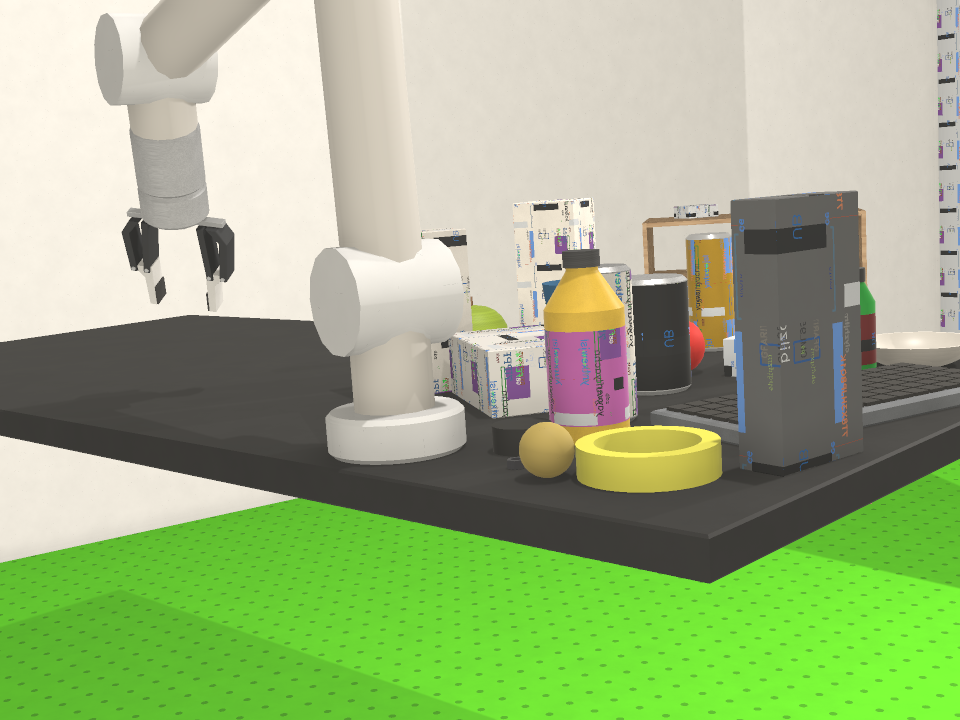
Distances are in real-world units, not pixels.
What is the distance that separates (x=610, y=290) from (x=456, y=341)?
271 mm

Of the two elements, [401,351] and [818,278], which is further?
[401,351]

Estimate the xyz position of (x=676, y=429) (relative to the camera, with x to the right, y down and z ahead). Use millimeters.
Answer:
(143, 51, 902)

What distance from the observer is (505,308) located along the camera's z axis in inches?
155.60

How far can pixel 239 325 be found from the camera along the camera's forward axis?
2.051 m

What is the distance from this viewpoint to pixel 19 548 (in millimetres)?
3159

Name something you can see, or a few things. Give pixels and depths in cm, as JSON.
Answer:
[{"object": "can", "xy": [711, 286], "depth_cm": 140.9}, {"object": "bottle", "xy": [586, 349], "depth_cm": 96.7}]

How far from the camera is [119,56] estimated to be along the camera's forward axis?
3.780ft

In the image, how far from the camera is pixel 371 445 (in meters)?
0.954

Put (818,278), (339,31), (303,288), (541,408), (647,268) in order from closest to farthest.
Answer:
(818,278), (339,31), (541,408), (647,268), (303,288)

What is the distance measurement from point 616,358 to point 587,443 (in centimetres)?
12.2

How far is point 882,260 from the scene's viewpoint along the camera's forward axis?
4978 mm

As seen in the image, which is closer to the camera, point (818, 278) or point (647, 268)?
point (818, 278)

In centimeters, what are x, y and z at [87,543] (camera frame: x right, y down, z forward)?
(-103.4, 48.3, 325.7)

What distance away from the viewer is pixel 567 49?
4.005 m

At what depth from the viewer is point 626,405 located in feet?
3.251

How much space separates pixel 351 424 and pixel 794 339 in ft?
1.123

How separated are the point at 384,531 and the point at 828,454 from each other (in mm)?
2398
